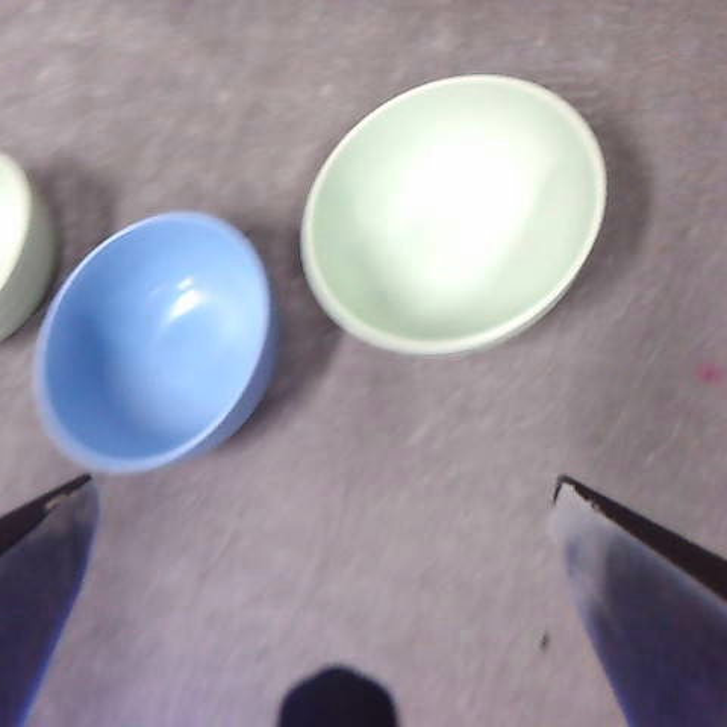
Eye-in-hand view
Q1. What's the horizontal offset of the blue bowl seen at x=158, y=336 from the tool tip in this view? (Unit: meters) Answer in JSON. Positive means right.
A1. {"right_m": -0.099}

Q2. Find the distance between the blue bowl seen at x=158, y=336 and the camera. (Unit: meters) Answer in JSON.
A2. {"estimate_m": 0.405}

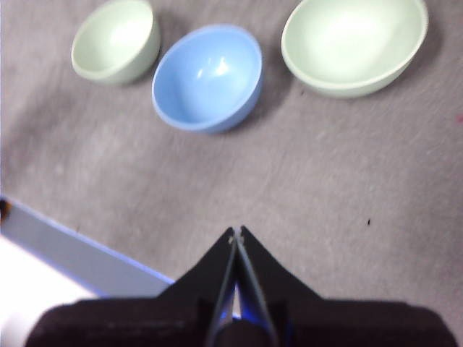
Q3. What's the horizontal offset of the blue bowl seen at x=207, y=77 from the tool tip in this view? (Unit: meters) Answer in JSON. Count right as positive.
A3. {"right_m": -0.037}

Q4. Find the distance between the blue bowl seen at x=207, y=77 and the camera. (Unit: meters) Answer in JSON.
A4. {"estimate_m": 0.424}

